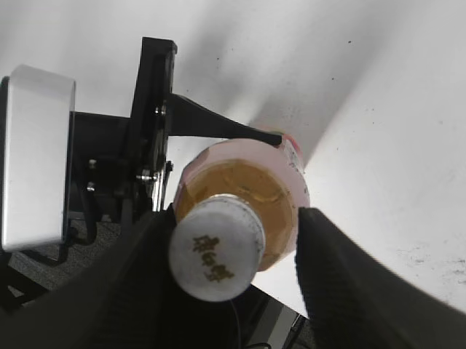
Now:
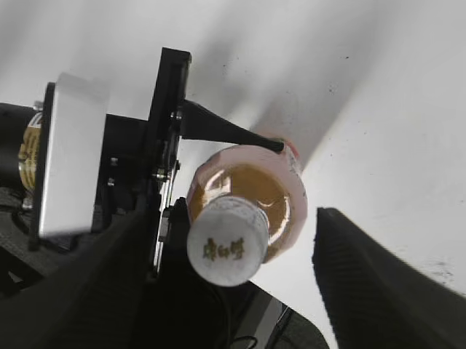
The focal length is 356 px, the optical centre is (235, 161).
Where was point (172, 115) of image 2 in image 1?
[156, 111]
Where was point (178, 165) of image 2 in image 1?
[169, 166]
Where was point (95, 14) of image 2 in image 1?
[80, 11]
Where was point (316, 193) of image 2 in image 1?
[321, 189]
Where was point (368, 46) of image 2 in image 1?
[371, 28]
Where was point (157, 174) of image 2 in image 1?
[142, 176]
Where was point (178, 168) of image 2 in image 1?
[170, 169]
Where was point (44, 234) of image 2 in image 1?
[8, 246]
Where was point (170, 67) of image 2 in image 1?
[152, 58]
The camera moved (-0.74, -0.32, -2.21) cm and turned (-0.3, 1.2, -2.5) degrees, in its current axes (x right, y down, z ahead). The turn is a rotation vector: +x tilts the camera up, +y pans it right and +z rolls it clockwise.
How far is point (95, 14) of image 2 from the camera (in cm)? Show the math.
Same point in image 1: (80, 11)
Lens distortion: small
Corrected for the turn = (80, 11) rotated by (0.3, -1.2, 2.5) degrees = (78, 1)
Shift in x = 78 - 95 = -17 px
Pixels from centre = 78 - 235 = -157 px
Depth = (focal length · move right - pixels from centre · move ahead) / shift = (356 · (-0.74) - (-157) · (-2.21)) / (-17) = (-263.44 - 346.97) / (-17) = -610.41 / (-17) = 35.9 cm
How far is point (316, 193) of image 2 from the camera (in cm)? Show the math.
Same point in image 1: (321, 189)
Lens distortion: small
Corrected for the turn = (321, 189) rotated by (0.3, -1.2, 2.5) degrees = (312, 191)
Shift in x = 312 - 316 = -4 px, too small to triangulate
Depth by eye ≈ 33.6 cm
